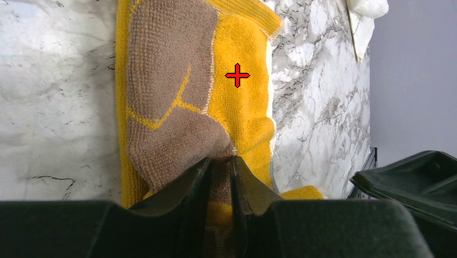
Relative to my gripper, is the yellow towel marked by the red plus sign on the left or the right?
Right, that's it.
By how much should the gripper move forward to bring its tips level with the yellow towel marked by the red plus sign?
Approx. 4.3 cm.
